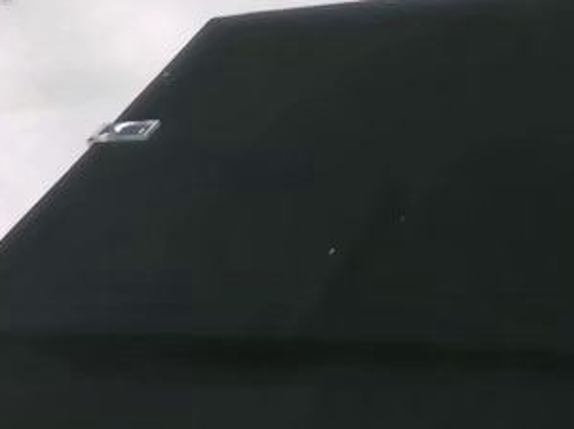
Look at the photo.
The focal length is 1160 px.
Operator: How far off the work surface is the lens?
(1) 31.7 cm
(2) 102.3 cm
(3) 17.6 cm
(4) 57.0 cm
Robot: 1
